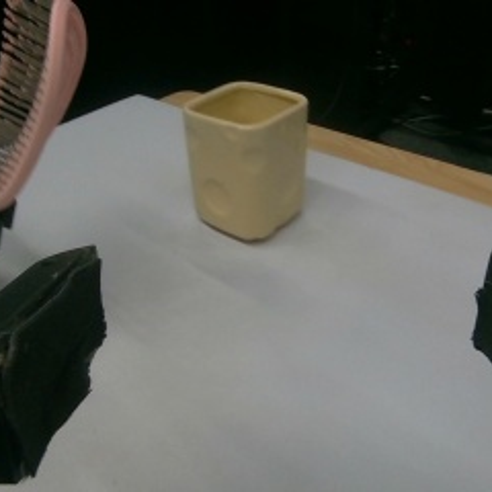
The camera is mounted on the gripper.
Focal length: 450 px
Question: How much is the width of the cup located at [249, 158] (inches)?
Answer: approximately 4 in

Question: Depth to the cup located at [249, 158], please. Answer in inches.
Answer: approximately 13 in

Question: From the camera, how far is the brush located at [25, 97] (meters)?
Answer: approximately 0.22 m

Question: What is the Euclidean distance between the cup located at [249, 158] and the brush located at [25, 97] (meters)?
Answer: approximately 0.16 m

